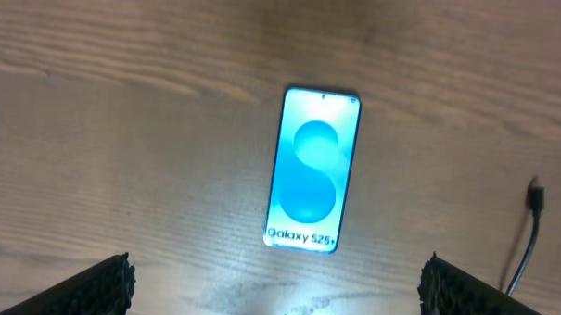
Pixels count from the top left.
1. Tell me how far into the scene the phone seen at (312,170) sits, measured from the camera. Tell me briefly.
Estimated at 29.5 centimeters.
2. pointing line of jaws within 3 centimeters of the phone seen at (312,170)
No.
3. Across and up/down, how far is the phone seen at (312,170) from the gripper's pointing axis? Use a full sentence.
It's 3.4 centimeters to the right and 6.1 centimeters down in the gripper's frame.
